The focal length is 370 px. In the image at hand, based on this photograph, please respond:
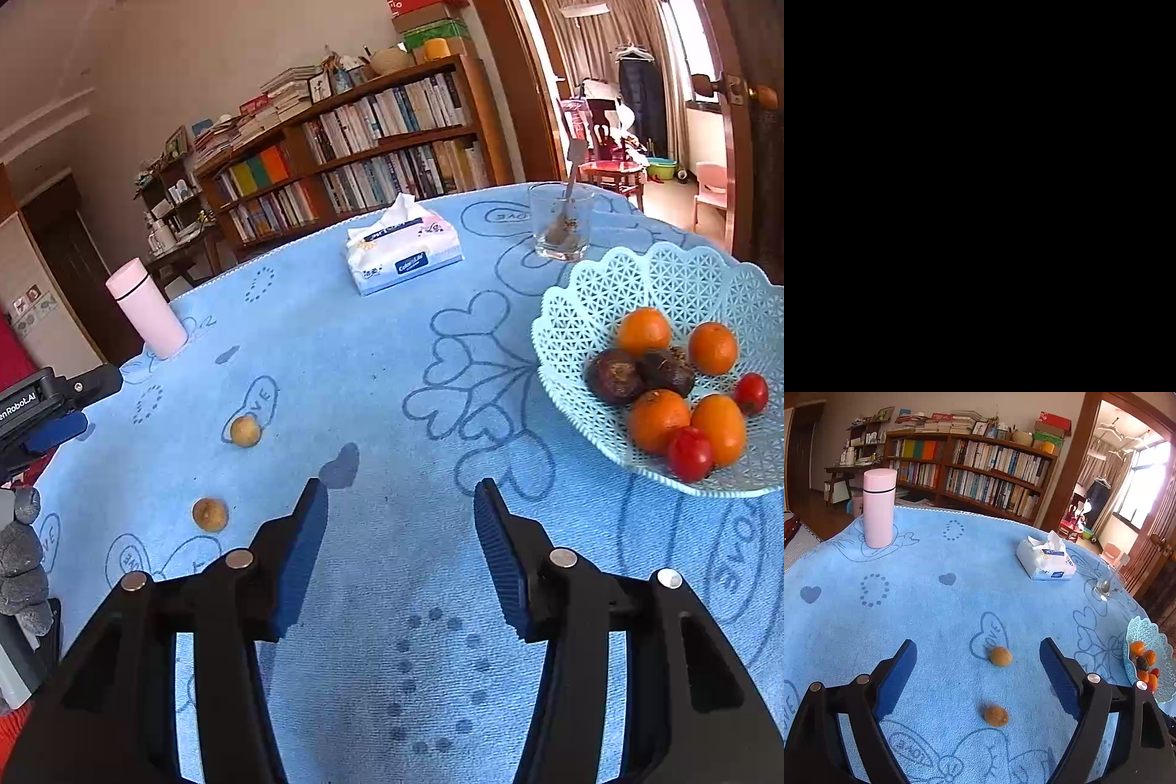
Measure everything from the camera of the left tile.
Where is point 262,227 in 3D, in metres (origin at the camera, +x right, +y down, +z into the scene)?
(-0.734, -0.918, 1.846)

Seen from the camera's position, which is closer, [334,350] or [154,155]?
[334,350]

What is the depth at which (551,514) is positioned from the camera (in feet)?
0.59

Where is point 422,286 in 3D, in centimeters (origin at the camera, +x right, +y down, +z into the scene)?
(3.3, -11.4, 38.7)

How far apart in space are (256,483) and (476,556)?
0.17 m

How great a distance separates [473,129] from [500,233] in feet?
2.73

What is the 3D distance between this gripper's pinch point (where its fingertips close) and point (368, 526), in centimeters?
9.5

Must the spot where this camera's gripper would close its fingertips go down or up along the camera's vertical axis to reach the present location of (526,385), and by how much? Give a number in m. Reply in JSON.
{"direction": "up", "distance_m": 0.043}

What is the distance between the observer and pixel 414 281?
0.40 m

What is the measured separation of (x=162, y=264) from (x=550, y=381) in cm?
277.3

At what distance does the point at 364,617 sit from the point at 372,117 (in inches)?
59.75

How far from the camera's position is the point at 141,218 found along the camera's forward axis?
2567 millimetres

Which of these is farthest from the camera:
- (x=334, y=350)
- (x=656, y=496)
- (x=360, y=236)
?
(x=360, y=236)

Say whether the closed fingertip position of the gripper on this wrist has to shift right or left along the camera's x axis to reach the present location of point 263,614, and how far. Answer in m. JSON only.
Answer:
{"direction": "left", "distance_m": 0.029}

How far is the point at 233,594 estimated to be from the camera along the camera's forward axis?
6.3 centimetres

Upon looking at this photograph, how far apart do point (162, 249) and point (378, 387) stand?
2723 mm

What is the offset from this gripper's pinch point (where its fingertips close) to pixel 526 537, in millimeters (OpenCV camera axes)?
(31, -1, -45)

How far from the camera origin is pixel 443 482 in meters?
0.22

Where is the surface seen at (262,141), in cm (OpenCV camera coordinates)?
(-60.6, -116.5, 135.5)

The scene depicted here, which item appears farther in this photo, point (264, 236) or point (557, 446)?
point (264, 236)

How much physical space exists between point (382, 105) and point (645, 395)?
141.0cm

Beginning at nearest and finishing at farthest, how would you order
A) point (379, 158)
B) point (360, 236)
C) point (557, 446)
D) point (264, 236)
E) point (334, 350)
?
point (557, 446)
point (334, 350)
point (360, 236)
point (379, 158)
point (264, 236)

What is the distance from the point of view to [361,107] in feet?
3.66

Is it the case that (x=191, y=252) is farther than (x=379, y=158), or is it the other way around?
(x=191, y=252)

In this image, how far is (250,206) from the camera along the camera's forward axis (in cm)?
177.2

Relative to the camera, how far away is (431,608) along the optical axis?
6.49 inches

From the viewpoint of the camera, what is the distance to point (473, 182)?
45.33 inches
